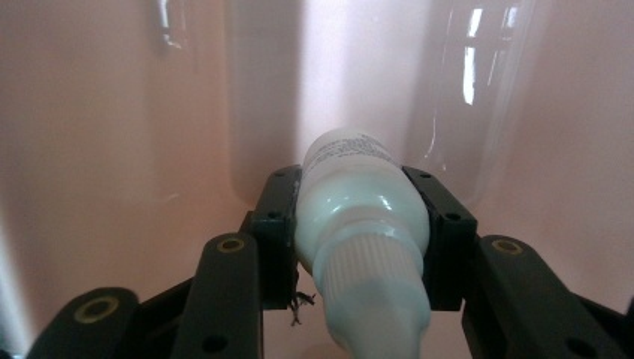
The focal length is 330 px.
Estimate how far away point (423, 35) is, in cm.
15.3
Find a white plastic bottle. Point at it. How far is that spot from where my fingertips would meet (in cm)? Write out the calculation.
Where the fingertips would meet: at (342, 198), depth ≈ 11.2 cm
White plastic bottle: at (362, 234), depth ≈ 6.6 cm
Ahead = object depth - fingertip depth = 6.6 - 11.2 = -4.6 cm
Right of the fingertips ≈ 0.1 cm
Down from the fingertips ≈ 0.5 cm
Straight-line distance = √(ahead² + right² + down²) = √((-4.6)² + 0.1² + 0.5²) = 4.6 cm
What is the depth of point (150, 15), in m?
0.148
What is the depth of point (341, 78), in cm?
16.1
